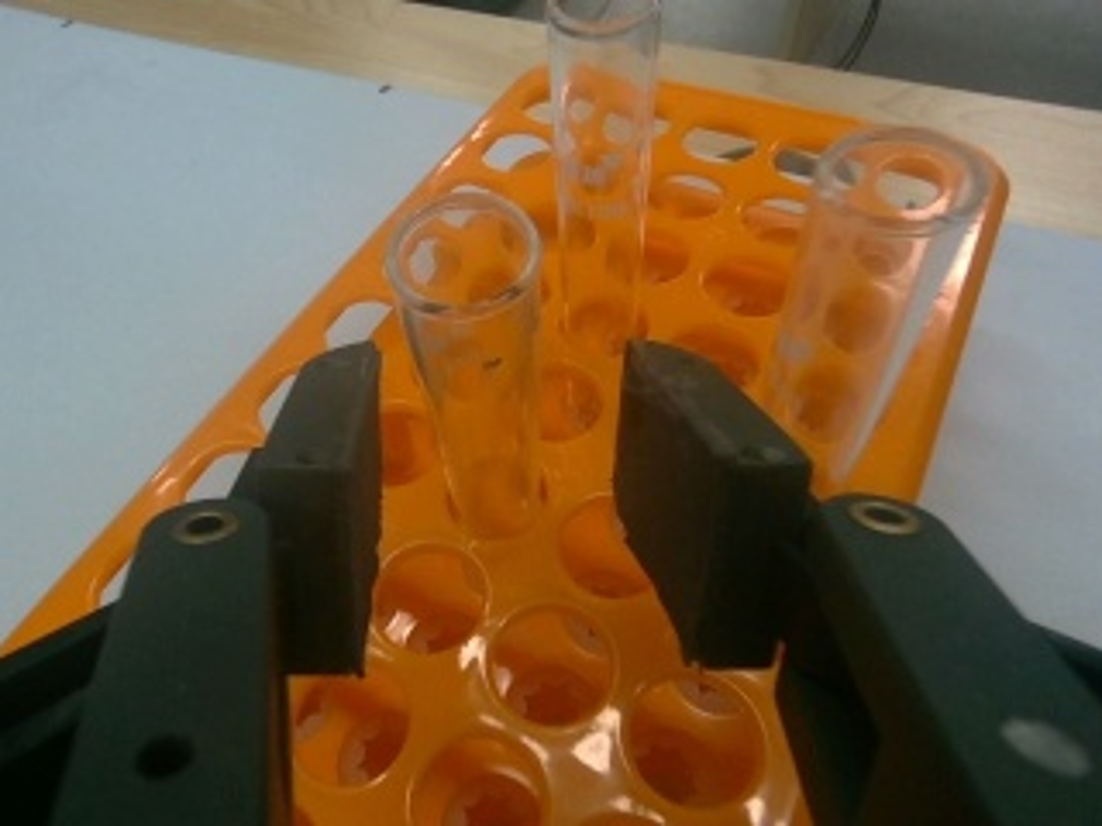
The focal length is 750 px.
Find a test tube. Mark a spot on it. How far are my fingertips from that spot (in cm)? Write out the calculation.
Where the fingertips would meet: at (506, 456), depth ≈ 11.2 cm
Test tube: at (600, 70), depth ≈ 9.9 cm
Forward = object depth - fingertip depth = 9.9 - 11.2 = -1.3 cm
Right of the fingertips ≈ 1.2 cm
Down from the fingertips ≈ -5.2 cm
Distance = sqrt(forward^2 + right^2 + down^2) = sqrt((-1.3)^2 + 1.2^2 + (-5.2)^2) = 5.5 cm
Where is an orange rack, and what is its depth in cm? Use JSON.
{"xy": [532, 714], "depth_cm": 11.3}
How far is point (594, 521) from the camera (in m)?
0.13
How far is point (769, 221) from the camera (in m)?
0.17
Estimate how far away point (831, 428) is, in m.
0.10
